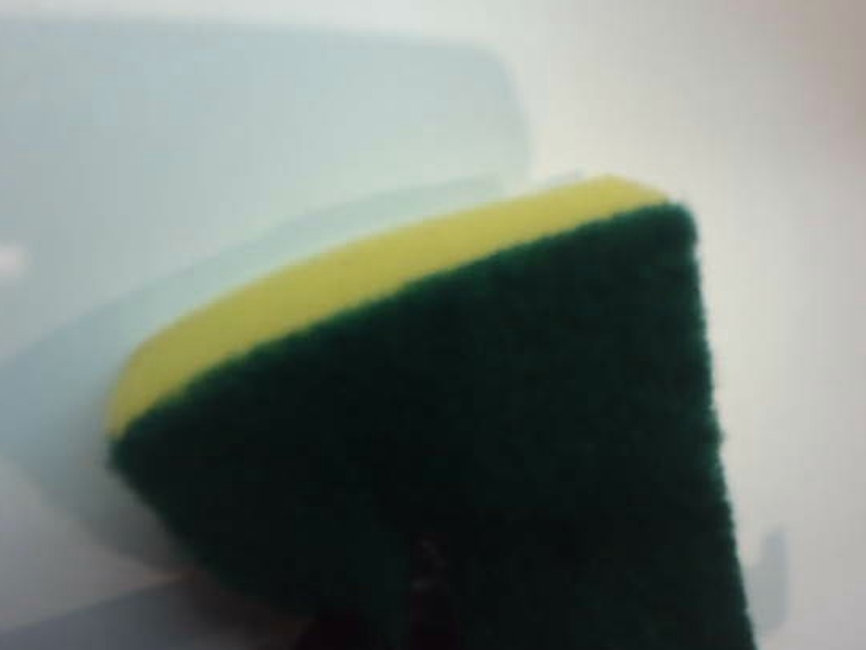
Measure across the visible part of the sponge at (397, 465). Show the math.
Actual span ≈ 7.5 cm
Opposite edges: (148, 503), (714, 418)
Apparent span = √((714 - 148)² + (503 - 418)²) = 572 px
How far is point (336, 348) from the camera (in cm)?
7.6
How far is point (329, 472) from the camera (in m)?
0.077
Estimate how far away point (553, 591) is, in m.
0.091
